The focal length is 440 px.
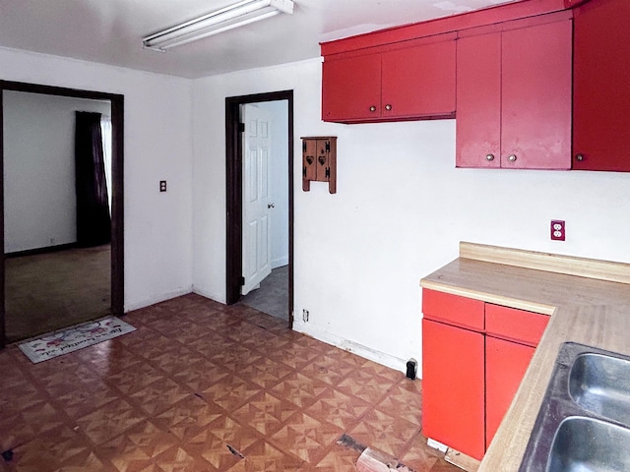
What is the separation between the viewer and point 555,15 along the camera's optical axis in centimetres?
208

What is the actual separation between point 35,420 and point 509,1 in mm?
3474

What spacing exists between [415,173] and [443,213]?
1.12 ft

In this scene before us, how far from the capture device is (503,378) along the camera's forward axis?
80.7 inches

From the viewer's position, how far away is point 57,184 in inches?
287

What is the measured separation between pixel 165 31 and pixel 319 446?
264 centimetres

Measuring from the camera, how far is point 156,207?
4.54 metres

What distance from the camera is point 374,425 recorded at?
8.50 feet

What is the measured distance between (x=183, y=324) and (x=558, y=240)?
10.4 ft

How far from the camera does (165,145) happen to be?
4559mm

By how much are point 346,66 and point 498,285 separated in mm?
1689

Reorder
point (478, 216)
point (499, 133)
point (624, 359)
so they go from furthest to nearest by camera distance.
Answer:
point (478, 216) → point (499, 133) → point (624, 359)

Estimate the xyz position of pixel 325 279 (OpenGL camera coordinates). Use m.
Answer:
(0.09, -0.37, -3.71)

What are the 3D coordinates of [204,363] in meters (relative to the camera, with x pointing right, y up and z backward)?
(-0.84, -0.97, -3.36)

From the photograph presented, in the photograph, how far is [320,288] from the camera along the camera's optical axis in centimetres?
376

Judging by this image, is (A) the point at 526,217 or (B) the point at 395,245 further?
(B) the point at 395,245

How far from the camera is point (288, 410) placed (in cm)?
273

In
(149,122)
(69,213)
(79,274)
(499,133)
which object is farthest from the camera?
(69,213)

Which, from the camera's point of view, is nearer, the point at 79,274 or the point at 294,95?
the point at 294,95

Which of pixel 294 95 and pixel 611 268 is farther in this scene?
pixel 294 95

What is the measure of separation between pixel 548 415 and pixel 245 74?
3.86 meters

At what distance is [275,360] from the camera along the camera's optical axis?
340 cm

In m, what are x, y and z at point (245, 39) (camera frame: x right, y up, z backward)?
(-0.48, 1.36, -3.05)
